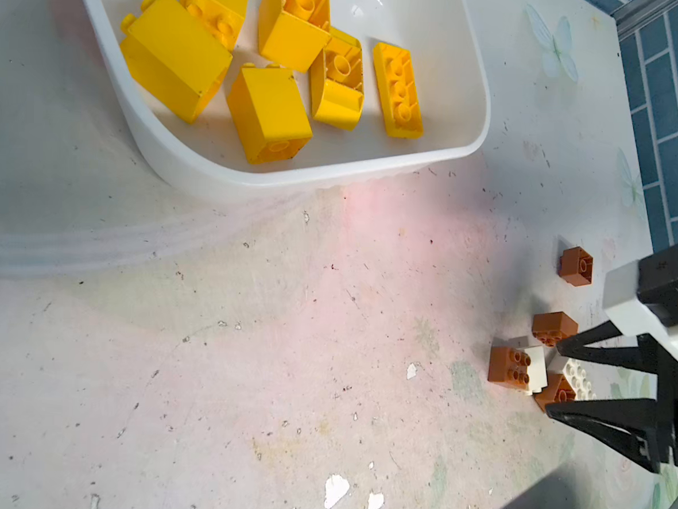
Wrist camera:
The extra depth of the spot at (504, 42) over the spot at (271, 475) is 8.9 inches.
The extra depth of the spot at (491, 257) over the spot at (68, 278) is 6.6 inches.
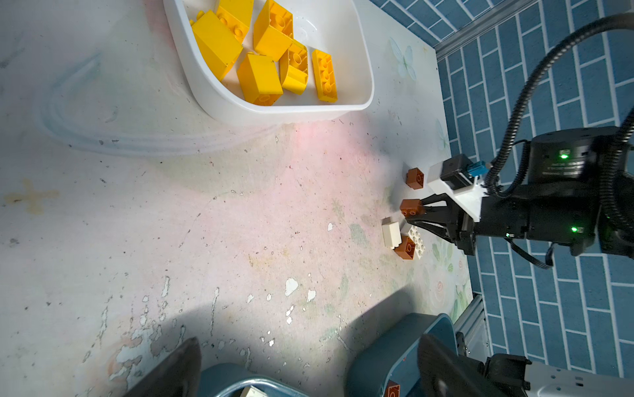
The extra depth of the spot at (428, 312) over the spot at (320, 257) is 7.1 inches.
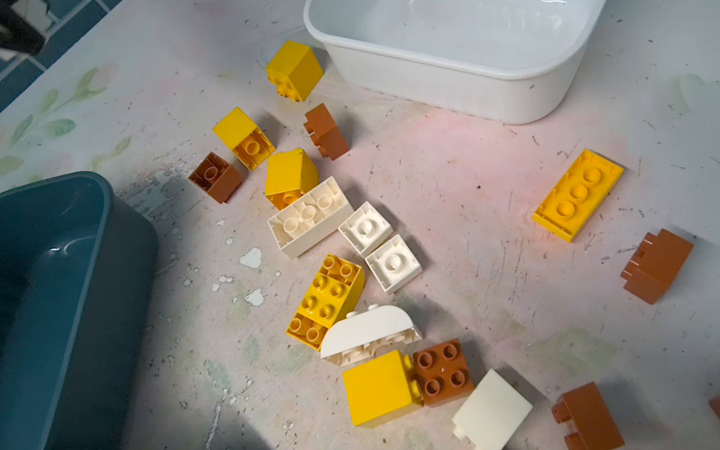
The extra depth of the spot at (179, 315) over the spot at (572, 401) is 6.2 inches.
